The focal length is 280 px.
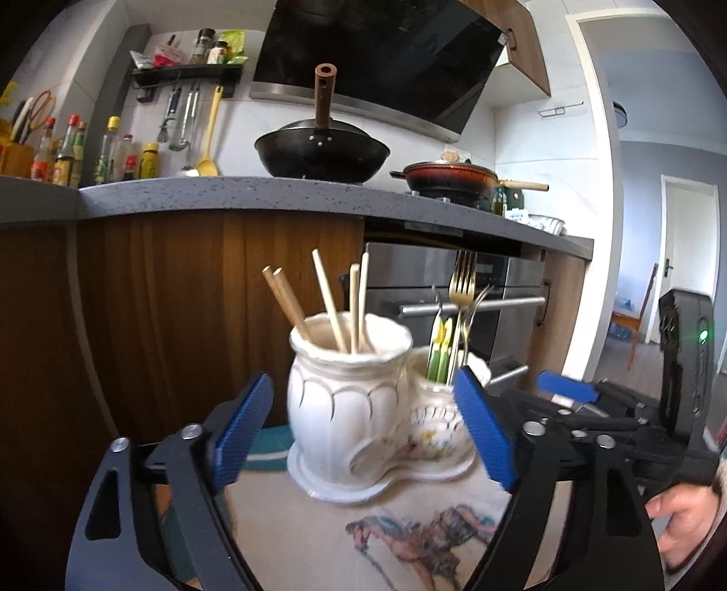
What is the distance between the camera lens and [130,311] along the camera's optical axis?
0.30m

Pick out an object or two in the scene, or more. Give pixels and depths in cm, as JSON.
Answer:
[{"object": "grey counter", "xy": [273, 193], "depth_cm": 33.7}, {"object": "white ceramic double-pot holder", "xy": [355, 409], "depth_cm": 16.6}, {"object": "black wok", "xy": [323, 155], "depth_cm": 56.1}]

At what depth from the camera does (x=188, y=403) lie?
37.5 centimetres

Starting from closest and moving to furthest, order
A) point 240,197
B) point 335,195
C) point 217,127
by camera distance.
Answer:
point 240,197 < point 335,195 < point 217,127

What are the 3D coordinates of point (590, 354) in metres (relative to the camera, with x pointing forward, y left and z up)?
(0.895, -0.972, -0.231)

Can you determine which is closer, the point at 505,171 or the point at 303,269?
the point at 303,269

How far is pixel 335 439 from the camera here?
0.553 feet

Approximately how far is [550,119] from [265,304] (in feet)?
4.79

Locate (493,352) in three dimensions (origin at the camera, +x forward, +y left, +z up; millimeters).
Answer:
(685, -347, -139)

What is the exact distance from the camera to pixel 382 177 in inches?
40.77

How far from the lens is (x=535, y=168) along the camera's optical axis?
1.07 metres

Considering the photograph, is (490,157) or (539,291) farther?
(490,157)

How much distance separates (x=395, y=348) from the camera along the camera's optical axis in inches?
6.99

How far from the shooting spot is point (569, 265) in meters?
0.82

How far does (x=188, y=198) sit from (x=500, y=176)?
4.832 ft

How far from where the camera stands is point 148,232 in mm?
294

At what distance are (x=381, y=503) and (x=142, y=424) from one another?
16.82 inches

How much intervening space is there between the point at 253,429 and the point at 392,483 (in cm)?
18.1
